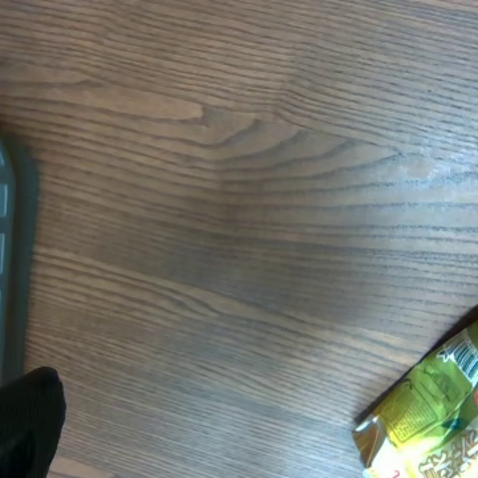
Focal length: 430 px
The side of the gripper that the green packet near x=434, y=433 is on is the right.
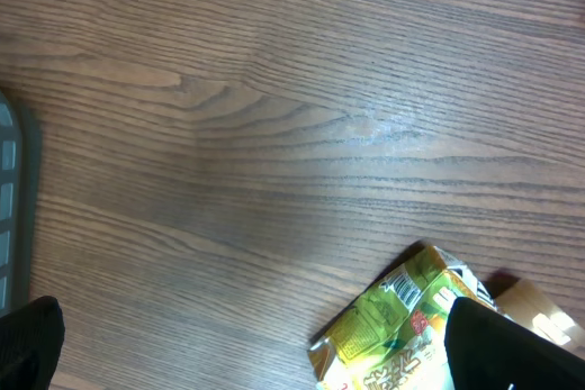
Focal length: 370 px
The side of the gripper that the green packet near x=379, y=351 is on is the right.
